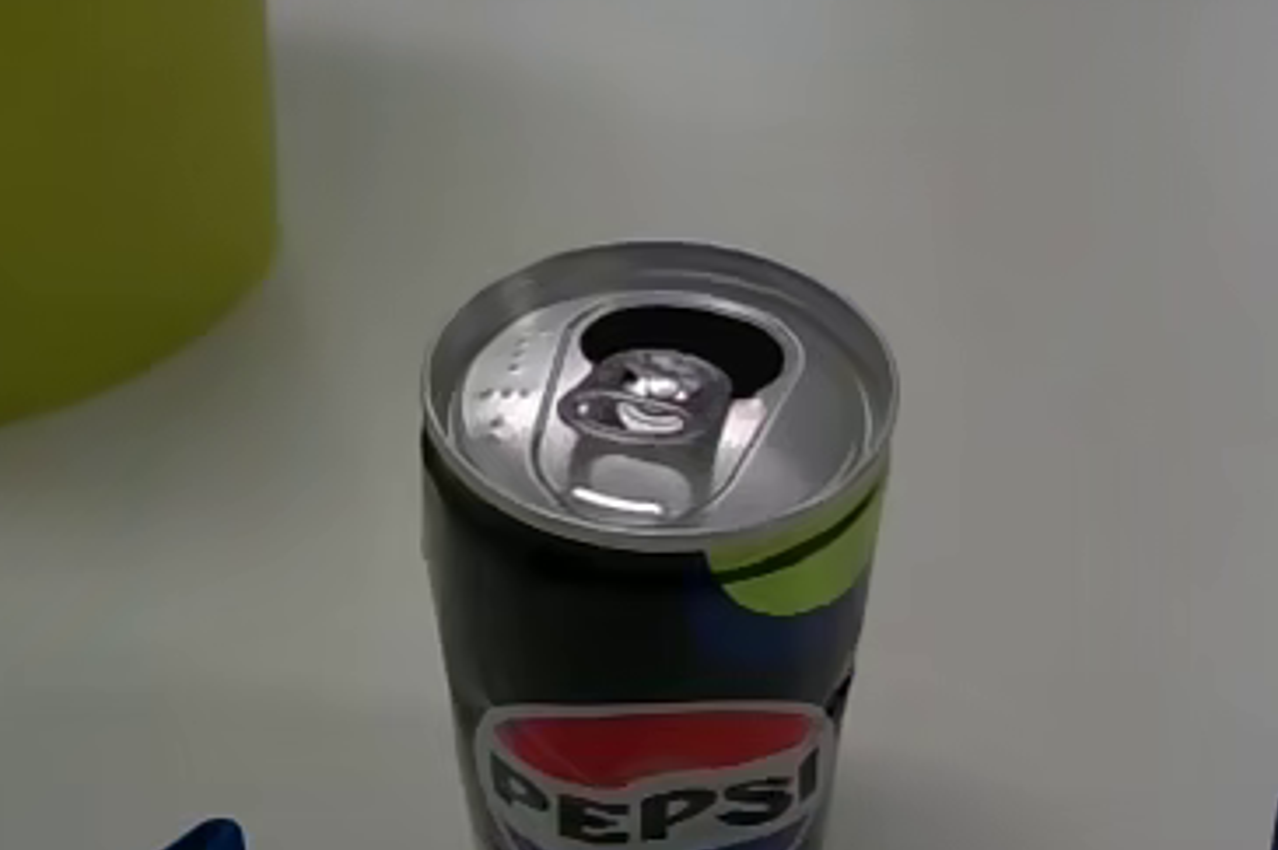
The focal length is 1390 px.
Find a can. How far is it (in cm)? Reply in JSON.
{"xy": [646, 543], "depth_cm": 13.1}
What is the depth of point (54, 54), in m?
0.25
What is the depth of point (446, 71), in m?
0.42
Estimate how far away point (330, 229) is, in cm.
35.4
